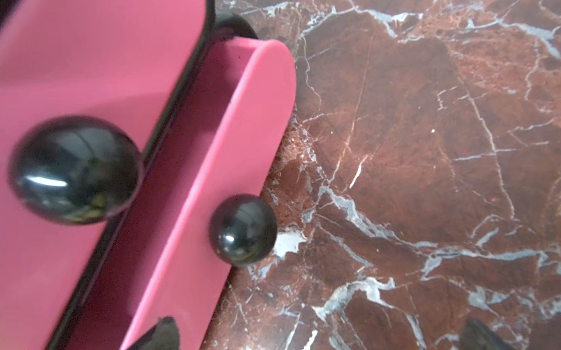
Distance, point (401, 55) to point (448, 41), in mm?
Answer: 28 millimeters.
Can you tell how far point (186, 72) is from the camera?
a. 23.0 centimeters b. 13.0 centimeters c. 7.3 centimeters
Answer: b.
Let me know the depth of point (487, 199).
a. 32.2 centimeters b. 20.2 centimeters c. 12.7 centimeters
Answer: c.
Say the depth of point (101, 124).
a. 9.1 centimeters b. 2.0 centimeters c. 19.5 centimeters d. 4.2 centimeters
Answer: a.
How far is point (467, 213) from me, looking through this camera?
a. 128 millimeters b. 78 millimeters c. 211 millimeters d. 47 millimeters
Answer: a.
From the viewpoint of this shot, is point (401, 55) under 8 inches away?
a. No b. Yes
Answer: b.
